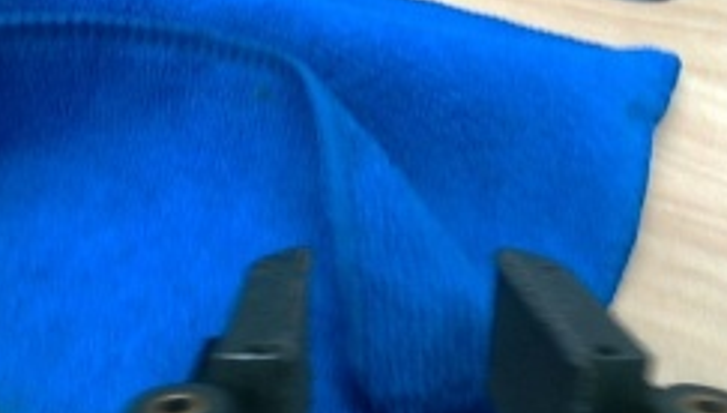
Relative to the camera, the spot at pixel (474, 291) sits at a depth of 107 mm.
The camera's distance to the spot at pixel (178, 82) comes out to 158 mm.
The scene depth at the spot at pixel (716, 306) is 153 mm.
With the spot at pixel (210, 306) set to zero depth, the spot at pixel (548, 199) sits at 31 mm.
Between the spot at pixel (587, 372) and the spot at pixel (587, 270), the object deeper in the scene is the spot at pixel (587, 270).
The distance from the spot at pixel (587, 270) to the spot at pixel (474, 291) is 55 mm.
